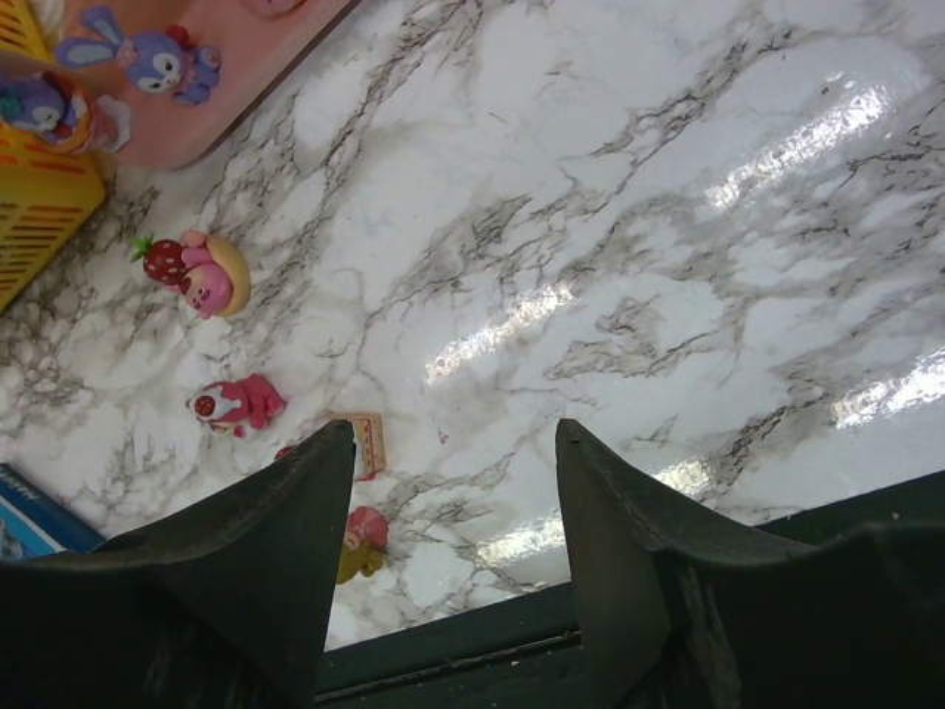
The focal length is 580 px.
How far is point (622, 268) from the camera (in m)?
0.304
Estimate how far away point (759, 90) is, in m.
0.266
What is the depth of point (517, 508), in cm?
35.0
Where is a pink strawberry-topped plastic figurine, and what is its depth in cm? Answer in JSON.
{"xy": [225, 405], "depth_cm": 37.7}
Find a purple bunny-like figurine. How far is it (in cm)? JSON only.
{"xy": [158, 62], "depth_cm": 33.4}
